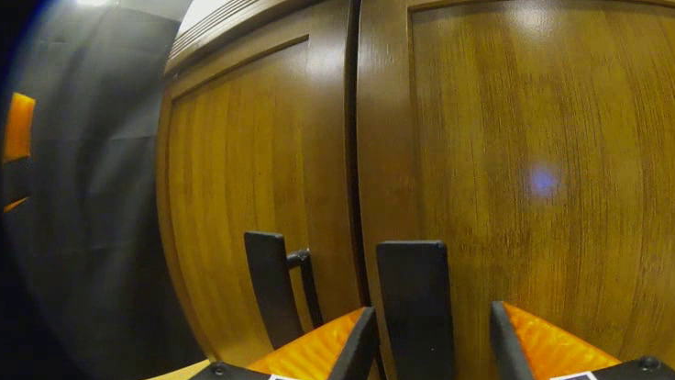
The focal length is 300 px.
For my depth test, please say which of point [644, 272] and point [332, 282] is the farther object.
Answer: point [332, 282]
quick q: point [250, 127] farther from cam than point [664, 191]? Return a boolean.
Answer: true
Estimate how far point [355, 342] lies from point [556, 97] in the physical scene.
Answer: 0.148 m
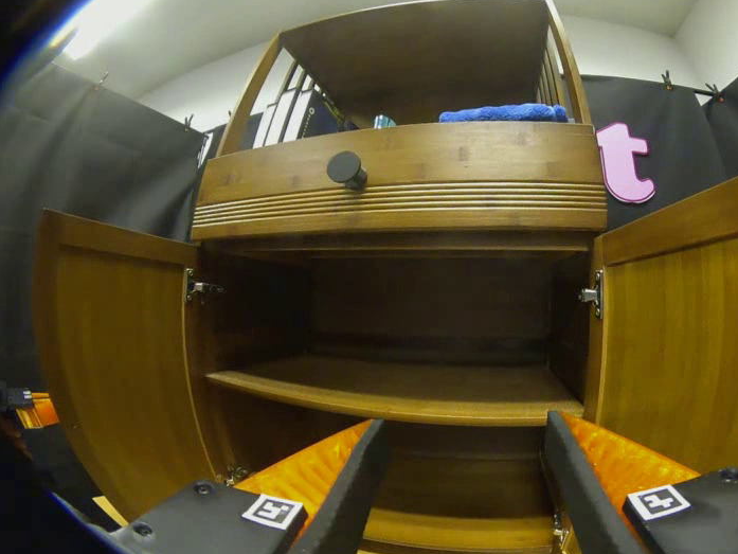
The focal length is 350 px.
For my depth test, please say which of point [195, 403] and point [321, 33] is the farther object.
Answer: point [321, 33]
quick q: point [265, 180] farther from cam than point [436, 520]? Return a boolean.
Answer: false
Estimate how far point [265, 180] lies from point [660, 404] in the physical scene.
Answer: 0.513 m
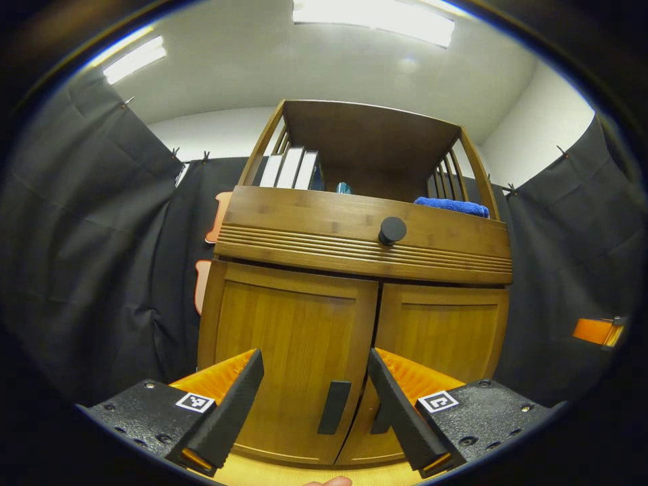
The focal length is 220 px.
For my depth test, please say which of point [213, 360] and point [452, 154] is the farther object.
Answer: point [452, 154]
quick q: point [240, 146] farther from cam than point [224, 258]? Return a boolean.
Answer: true
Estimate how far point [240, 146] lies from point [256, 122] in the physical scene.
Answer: 0.428 m
